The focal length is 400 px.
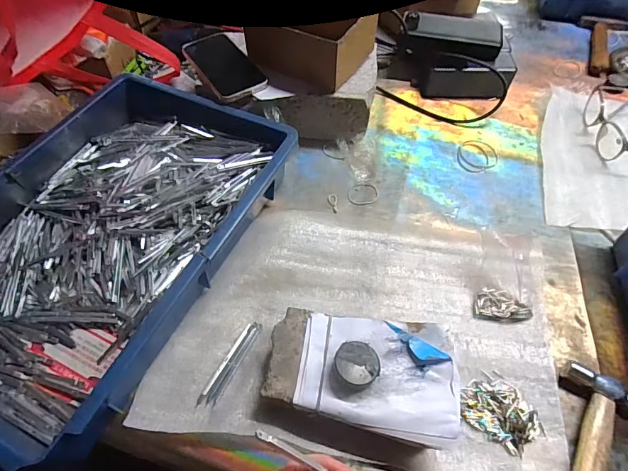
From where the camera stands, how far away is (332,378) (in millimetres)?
359

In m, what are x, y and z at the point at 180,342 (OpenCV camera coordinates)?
(-0.139, 0.112, 0.406)

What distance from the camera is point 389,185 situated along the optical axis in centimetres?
54.2

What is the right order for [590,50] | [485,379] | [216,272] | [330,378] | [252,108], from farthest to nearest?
1. [590,50]
2. [252,108]
3. [216,272]
4. [485,379]
5. [330,378]

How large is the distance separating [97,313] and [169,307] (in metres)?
0.11

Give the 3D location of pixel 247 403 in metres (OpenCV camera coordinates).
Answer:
(-0.064, 0.160, 0.374)

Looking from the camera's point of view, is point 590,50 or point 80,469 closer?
point 80,469

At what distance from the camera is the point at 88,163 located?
498 millimetres

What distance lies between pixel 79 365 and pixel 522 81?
73.8cm

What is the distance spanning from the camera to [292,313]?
39.4 centimetres

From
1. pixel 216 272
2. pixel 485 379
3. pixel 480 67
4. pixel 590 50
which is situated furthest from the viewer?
pixel 590 50

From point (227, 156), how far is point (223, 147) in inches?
0.77

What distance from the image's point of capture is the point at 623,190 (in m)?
0.53

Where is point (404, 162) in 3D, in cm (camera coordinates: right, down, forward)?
(12.4, -10.2, 56.5)

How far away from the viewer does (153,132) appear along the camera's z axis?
1.716 ft

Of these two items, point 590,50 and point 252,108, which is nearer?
point 252,108

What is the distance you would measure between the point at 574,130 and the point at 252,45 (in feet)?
1.54

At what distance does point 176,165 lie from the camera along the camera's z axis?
0.49 metres

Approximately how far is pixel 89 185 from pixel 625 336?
621mm

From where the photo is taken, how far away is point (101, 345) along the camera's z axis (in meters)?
0.39

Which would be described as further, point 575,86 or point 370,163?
point 575,86

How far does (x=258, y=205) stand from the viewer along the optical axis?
0.51m

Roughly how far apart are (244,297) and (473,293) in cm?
25.3
